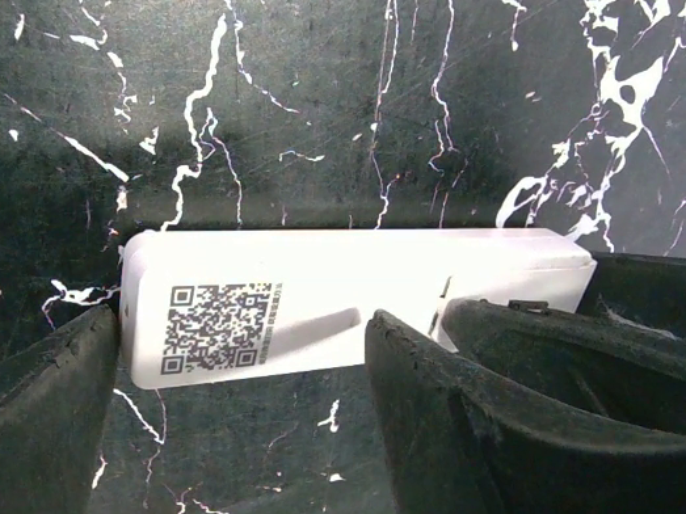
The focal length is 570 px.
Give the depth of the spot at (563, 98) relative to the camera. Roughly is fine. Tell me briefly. Looks like 19 cm.
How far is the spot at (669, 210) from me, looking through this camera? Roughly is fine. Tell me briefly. That's 25 cm.
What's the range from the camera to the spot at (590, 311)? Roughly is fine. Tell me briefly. About 21 cm from the camera.
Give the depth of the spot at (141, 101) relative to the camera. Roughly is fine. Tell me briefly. The spot at (141, 101) sits about 12 cm away.
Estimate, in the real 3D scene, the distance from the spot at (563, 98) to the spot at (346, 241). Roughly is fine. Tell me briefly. 9 cm or so.
